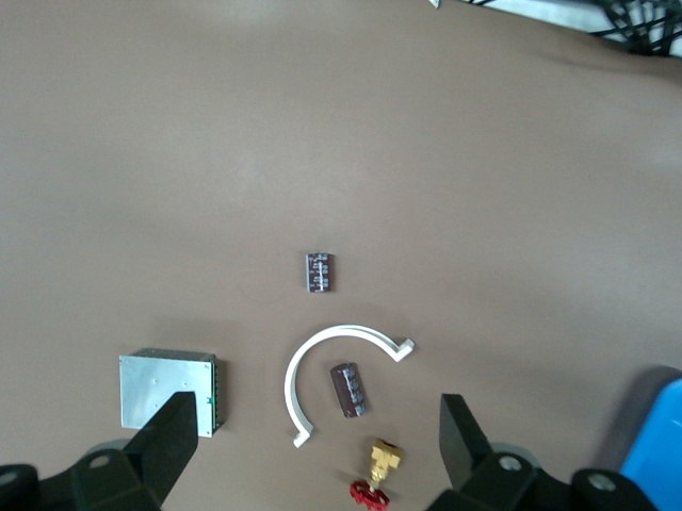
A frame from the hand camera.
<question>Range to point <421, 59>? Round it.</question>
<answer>~49 cm</answer>
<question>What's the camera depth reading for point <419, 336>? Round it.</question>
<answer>~51 cm</answer>
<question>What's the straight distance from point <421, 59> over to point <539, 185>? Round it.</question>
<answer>~21 cm</answer>
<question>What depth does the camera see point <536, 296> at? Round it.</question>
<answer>~49 cm</answer>
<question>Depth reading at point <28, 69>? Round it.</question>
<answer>~57 cm</answer>
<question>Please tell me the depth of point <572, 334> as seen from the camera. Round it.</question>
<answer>~49 cm</answer>
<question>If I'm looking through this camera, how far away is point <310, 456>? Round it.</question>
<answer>~55 cm</answer>
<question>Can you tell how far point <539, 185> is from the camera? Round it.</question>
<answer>~48 cm</answer>
